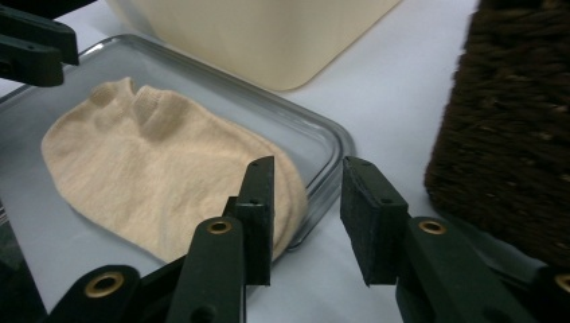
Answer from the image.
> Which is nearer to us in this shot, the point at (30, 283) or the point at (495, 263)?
the point at (495, 263)
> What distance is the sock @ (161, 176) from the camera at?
15.4 centimetres
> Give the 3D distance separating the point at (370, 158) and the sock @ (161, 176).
11.3 centimetres
